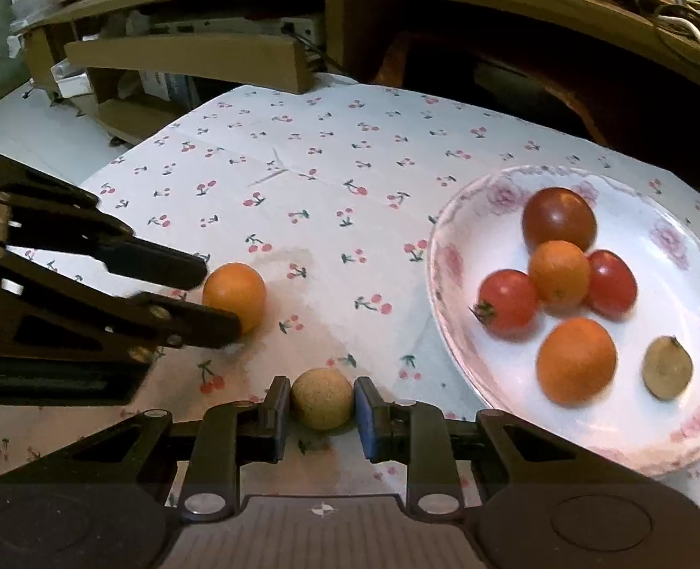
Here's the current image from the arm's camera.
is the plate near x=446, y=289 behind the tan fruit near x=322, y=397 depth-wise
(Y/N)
Y
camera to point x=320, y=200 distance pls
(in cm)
It's 24.9cm away.
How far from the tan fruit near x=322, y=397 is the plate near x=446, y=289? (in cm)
Looks like 7.3cm.
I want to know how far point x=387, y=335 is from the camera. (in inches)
It's 7.3in away.
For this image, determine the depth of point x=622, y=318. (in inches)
6.8in.
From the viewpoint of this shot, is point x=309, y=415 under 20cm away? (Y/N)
Y
